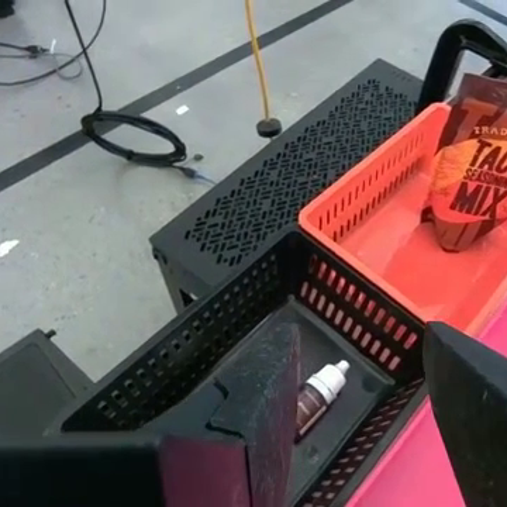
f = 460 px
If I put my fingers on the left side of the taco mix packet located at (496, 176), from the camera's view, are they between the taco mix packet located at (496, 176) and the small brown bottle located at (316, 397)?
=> yes
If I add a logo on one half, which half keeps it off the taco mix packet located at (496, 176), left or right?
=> left
